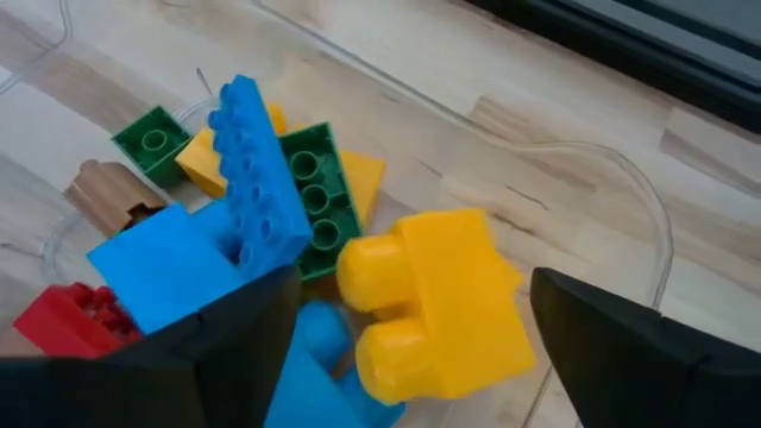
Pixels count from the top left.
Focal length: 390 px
Sideways, where's the yellow brick at pixel (434, 296) compared to the fingertips (cm)?
Answer: 0.9 centimeters right
